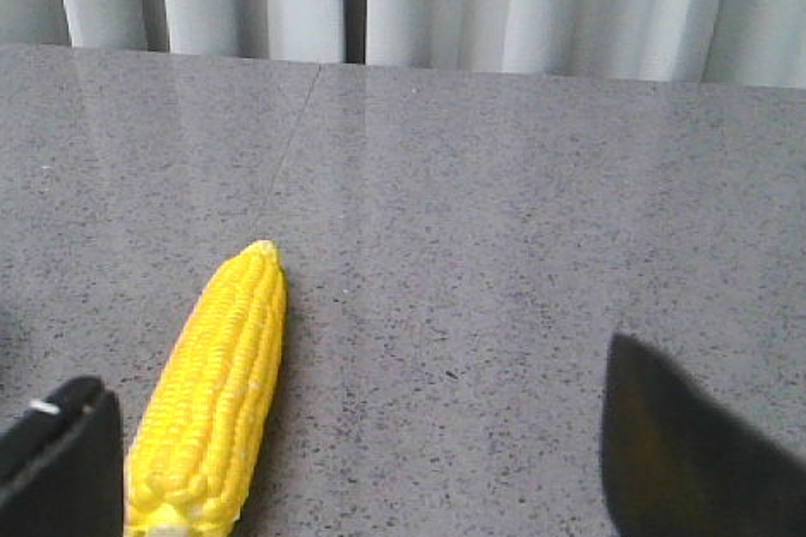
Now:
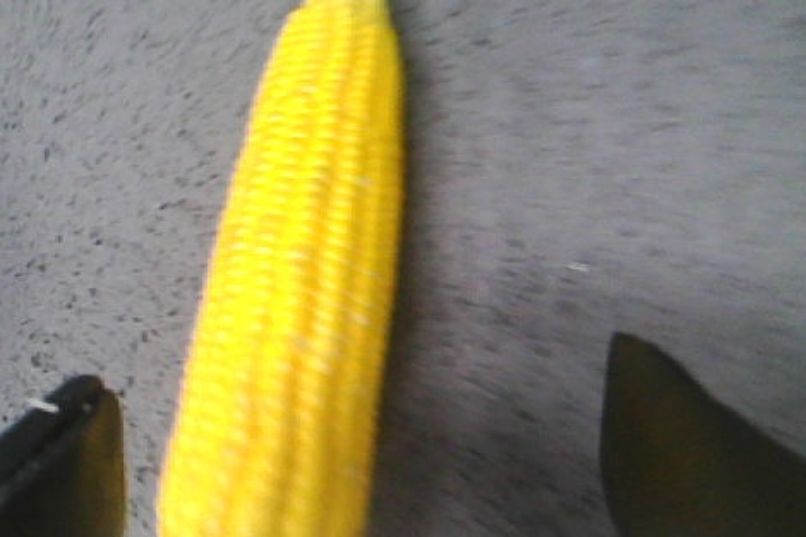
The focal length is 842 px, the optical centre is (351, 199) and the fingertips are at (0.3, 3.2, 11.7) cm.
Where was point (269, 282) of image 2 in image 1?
[202, 358]
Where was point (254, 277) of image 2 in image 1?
[193, 357]
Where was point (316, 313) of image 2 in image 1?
[229, 374]
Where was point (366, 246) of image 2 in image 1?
[261, 355]
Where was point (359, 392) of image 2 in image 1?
[252, 419]
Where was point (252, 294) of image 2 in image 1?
[192, 364]
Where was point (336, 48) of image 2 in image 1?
[251, 269]
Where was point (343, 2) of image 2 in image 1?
[256, 255]
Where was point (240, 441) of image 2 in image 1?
[181, 423]
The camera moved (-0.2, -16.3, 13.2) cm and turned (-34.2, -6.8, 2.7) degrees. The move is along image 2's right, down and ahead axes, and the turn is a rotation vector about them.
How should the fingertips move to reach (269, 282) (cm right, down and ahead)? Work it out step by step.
Same point in image 1: (202, 358)
Lens distortion: small
Without the rotation = (202, 358) rotated by (34.2, 6.8, -2.7) degrees = (295, -161)
Shift in y = -161 - 282 = -443 px
Pixels from centre = -161 - 199 = -360 px
Depth = (focal length * move down - pixels from centre * move ahead) / shift = (842 * (-16.3) - (-360) * 13.2) / (-443) = (-13724.6 - (-4752)) / (-443) = -8972.6 / (-443) = 20.3 cm
Right of the camera = (x - centre x) * depth / focal length = (269 - 351) * 20.3 / 842 = -2.0 cm
Down from the camera = (y - centre y) * depth / focal length = (282 - 199) * 20.3 / 842 = 2.0 cm
From the fingertips = (right, down, depth) - fingertips = (-2.0, 2.0, 20.3) - (0.3, 3.2, 11.7) = (-2.3, -1.2, 8.6) cm
Between the fingers? no
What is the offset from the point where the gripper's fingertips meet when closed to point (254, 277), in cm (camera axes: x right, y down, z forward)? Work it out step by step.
Same point in image 1: (193, 357)
Lens distortion: small
Without the rotation = (193, 357) rotated by (34.2, 6.8, -2.7) degrees = (286, -162)
Shift in y = -162 - 277 = -439 px
Pixels from centre = -162 - 199 = -361 px
Depth = (focal length * move down - pixels from centre * move ahead) / shift = (842 * (-16.3) - (-361) * 13.2) / (-439) = (-13724.6 - (-4765.2)) / (-439) = -8959.4 / (-439) = 20.4 cm
Right of the camera = (x - centre x) * depth / focal length = (254 - 351) * 20.4 / 842 = -2.4 cm
Down from the camera = (y - centre y) * depth / focal length = (277 - 199) * 20.4 / 842 = 1.9 cm
From the fingertips = (right, down, depth) - fingertips = (-2.4, 1.9, 20.4) - (0.3, 3.2, 11.7) = (-2.7, -1.3, 8.7) cm
Between the fingers? no
